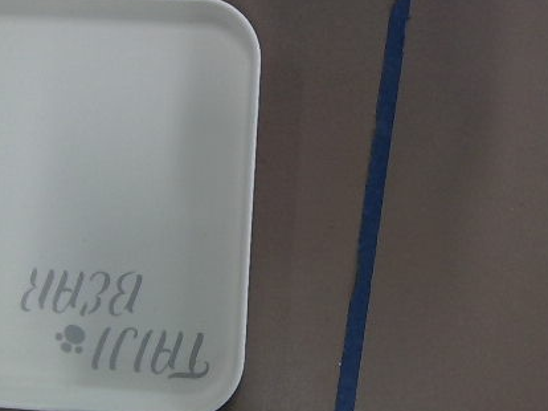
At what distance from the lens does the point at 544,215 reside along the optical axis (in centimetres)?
33.0

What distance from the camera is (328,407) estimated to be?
338 mm

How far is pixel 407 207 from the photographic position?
1.089 feet

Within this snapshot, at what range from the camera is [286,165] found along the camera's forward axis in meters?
0.332

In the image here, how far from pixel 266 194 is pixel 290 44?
0.083 metres

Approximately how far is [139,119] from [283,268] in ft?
0.371

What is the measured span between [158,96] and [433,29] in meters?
0.154

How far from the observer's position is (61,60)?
33.2 centimetres

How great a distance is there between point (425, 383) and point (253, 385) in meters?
0.092

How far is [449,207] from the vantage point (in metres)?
0.331

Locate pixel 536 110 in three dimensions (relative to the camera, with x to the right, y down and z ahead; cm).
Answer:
(14.1, -5.1, 32.7)

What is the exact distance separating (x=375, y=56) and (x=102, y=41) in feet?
0.491

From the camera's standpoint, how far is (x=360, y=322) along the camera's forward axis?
0.336 meters

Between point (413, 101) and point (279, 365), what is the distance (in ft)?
0.525

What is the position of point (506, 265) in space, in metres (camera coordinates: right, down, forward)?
(0.125, 0.032, 0.332)

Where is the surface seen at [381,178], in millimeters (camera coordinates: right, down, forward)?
(58, -15, 331)

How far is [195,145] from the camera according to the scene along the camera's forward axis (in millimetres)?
332

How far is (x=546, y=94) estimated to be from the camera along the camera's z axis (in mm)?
327
